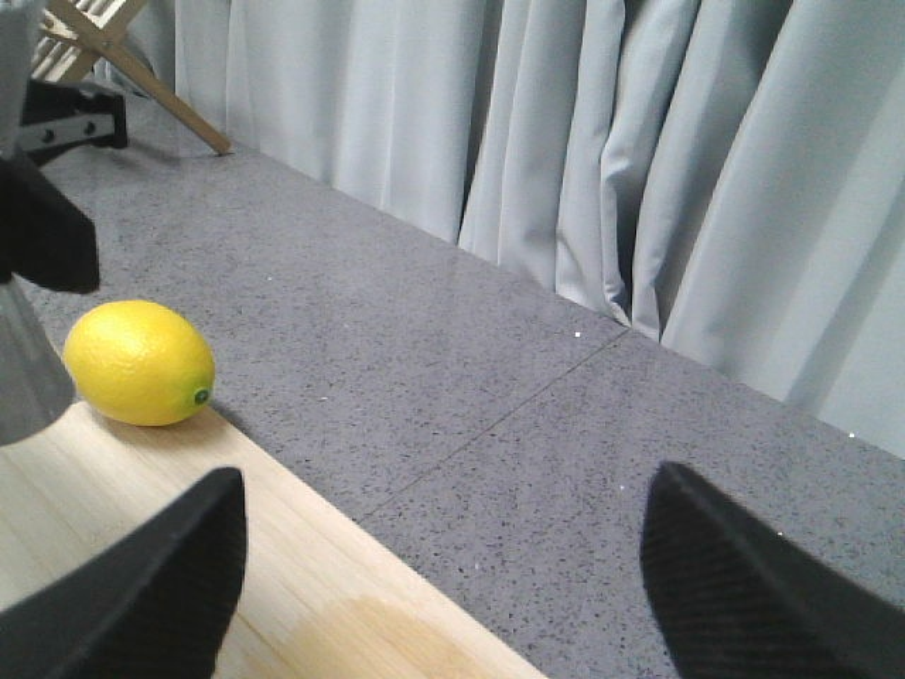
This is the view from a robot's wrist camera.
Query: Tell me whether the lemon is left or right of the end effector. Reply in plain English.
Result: Left, no doubt.
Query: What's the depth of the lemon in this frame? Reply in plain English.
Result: The depth is 13.9 inches.
